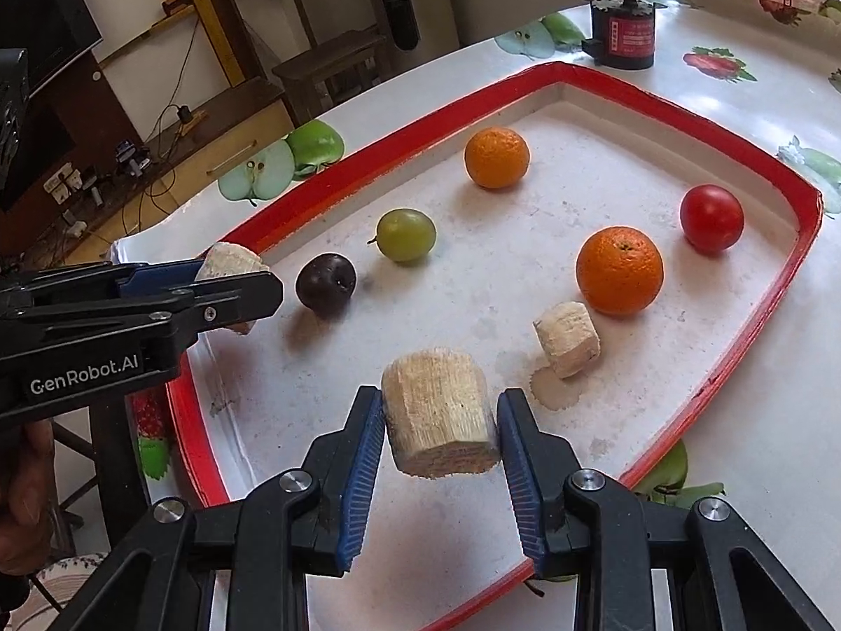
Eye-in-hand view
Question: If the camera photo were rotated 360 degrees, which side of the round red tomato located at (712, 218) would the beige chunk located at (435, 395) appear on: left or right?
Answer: left

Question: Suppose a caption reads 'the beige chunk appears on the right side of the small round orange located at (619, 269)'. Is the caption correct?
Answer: no

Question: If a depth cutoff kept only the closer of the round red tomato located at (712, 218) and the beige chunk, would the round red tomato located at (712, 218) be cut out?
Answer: yes

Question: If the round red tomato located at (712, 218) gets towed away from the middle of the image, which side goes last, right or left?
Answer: left

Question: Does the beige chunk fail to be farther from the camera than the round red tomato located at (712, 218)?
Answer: yes

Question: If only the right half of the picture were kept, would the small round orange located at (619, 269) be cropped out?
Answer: no

